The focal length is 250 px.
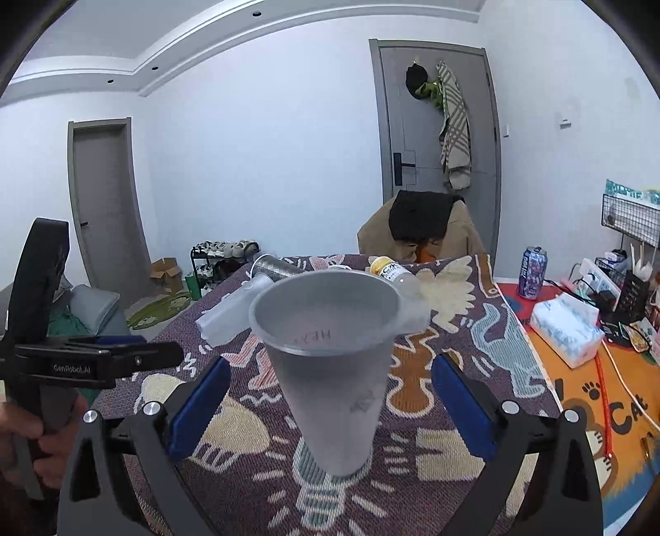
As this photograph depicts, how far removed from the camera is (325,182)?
1752 mm

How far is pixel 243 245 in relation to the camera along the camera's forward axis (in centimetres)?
191.2

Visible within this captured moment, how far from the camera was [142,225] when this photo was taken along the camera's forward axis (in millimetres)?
2183

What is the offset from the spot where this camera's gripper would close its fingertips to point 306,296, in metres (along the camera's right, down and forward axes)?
(-0.017, -0.027, 0.045)

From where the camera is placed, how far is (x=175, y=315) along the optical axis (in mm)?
2016

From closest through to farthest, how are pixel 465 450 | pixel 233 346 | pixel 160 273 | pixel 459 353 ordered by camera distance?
pixel 465 450 → pixel 459 353 → pixel 233 346 → pixel 160 273

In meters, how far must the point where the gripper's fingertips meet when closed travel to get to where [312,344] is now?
0.059

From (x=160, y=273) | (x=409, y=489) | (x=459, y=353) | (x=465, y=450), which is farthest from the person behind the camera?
(x=160, y=273)

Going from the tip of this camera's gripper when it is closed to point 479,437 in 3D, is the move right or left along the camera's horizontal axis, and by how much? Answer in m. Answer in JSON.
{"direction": "right", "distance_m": 0.049}

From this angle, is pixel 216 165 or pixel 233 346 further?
pixel 216 165

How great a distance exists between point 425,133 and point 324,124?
710mm

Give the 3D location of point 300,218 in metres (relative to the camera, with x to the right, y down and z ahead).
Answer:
(-0.225, -0.493, 1.904)

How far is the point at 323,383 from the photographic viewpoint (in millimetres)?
115

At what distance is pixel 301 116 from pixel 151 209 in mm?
1817

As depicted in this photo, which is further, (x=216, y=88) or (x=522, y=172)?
(x=216, y=88)

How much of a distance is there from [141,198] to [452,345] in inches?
118.05

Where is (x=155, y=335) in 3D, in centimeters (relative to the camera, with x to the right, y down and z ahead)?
(-145.7, 43.6, 172.3)

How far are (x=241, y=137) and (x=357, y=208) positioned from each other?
1101 millimetres

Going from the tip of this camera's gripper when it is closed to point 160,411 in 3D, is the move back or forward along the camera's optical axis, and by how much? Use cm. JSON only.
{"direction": "back", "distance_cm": 6.9}

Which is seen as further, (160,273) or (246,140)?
(160,273)

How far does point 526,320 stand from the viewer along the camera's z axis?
0.387 meters

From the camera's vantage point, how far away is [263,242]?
2049mm

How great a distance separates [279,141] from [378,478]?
1988mm

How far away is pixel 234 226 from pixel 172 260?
38.79 inches

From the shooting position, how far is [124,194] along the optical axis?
1.871 metres

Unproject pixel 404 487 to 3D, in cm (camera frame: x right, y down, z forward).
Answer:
(7.0, 19.2, 17.3)

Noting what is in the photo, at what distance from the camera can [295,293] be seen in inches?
6.70
